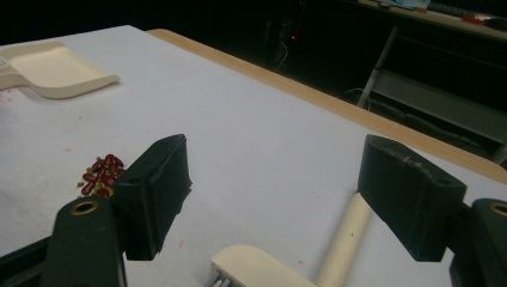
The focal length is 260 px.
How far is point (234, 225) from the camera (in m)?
0.240
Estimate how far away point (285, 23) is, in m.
1.873
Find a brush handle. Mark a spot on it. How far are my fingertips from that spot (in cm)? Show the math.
Where the fingertips would meet: pixel (273, 158), depth ≈ 11.2 cm
Brush handle: pixel (335, 268), depth ≈ 21.7 cm
Forward = object depth - fingertip depth = 21.7 - 11.2 = 10.5 cm
Right of the fingertips ≈ 6.0 cm
Down from the fingertips ≈ 9.9 cm
Straight-line distance = √(forward² + right² + down²) = √(10.5² + 6.0² + 9.9²) = 15.6 cm
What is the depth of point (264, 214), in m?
0.254
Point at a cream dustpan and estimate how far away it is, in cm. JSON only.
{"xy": [41, 66], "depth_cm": 41.3}
